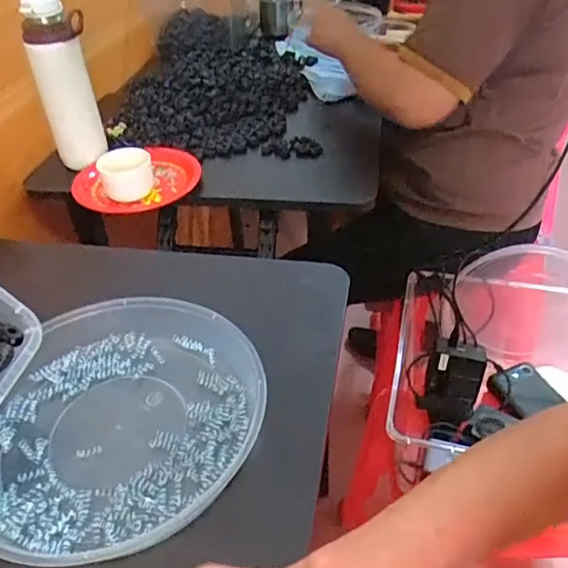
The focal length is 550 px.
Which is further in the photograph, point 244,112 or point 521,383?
point 244,112

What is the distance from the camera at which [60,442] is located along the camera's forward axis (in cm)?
42.8

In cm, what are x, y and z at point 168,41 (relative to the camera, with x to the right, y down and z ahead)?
(-24.7, -51.9, 117.5)

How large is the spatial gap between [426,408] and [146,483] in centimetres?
47.2

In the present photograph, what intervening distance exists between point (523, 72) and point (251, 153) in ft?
1.355

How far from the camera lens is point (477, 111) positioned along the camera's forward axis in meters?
0.836

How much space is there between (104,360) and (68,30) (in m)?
0.427

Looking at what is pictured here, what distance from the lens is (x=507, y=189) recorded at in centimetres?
90.1

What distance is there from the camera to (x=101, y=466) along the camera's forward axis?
412 millimetres

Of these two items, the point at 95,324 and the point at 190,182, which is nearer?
the point at 95,324

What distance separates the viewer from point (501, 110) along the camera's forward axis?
84.5 cm

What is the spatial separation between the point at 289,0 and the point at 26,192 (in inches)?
30.79

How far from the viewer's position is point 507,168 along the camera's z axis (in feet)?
2.929

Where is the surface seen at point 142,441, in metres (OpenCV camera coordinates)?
(-0.111, 0.123, 0.430)

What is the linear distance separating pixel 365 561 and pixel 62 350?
1.101ft

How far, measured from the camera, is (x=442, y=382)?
0.766m

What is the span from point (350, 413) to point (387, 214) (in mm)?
642

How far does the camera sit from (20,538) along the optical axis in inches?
14.59

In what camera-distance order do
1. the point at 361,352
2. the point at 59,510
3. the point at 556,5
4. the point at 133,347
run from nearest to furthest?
the point at 59,510 → the point at 133,347 → the point at 556,5 → the point at 361,352

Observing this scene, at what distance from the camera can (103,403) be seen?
46.4 cm

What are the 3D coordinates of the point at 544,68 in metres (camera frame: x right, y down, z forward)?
(0.399, -0.329, 0.841)

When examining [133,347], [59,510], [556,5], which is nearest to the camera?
[59,510]
